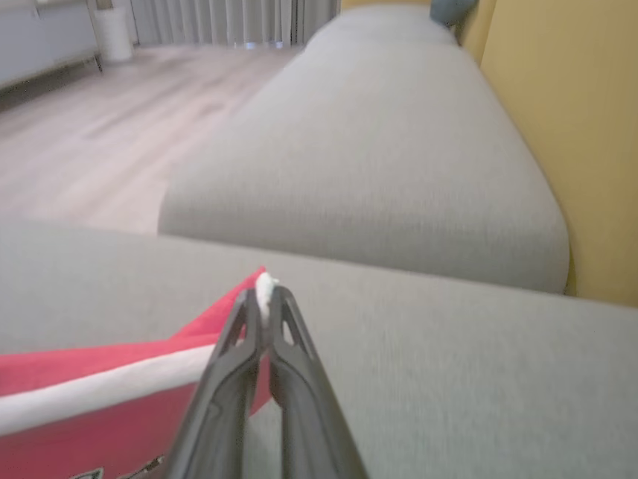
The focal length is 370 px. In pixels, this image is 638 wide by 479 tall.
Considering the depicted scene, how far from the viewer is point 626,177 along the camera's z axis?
0.444m

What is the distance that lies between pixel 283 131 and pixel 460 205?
30.9 cm

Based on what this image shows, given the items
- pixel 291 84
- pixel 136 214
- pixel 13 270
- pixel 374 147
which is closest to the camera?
pixel 13 270

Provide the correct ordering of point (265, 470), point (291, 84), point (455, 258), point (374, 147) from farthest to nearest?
point (291, 84) > point (374, 147) > point (455, 258) > point (265, 470)

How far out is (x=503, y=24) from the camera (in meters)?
1.068

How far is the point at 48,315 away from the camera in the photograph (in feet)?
0.867

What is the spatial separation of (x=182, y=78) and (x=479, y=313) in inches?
102.46

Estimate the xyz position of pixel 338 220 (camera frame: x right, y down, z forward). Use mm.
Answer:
(24, -24, 489)

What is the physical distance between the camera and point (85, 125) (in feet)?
5.626

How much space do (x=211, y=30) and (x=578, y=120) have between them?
11.600ft

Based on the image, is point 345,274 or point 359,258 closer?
point 345,274

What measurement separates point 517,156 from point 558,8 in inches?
13.29

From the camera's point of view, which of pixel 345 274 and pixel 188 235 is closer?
pixel 345 274

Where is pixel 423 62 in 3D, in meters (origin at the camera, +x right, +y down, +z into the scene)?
(0.271, -0.465, 1.058)

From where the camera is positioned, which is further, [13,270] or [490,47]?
[490,47]

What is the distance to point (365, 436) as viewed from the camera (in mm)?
201

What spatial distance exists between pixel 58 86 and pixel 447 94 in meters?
2.625

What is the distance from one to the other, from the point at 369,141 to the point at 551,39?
16.37 inches

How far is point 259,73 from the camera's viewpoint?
2.475m

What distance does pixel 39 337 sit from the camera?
0.245 meters

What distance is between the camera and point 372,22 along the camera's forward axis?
165.5 centimetres

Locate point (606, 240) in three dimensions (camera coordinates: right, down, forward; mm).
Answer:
(324, 2, 463)

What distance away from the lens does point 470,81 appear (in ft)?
3.035
